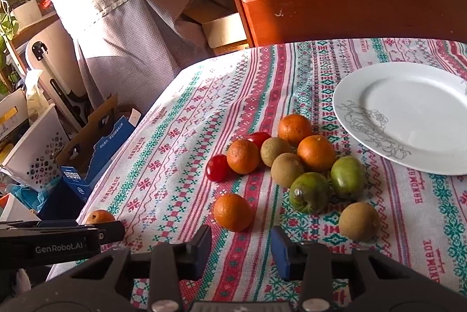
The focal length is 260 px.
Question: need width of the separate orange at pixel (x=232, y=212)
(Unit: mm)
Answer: around 31 millimeters

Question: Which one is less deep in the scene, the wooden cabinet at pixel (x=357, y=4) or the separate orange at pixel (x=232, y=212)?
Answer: the separate orange

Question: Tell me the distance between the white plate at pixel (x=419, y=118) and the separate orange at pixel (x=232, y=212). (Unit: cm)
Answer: around 20.6 centimeters

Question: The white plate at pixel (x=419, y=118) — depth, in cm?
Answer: around 20.9 centimeters

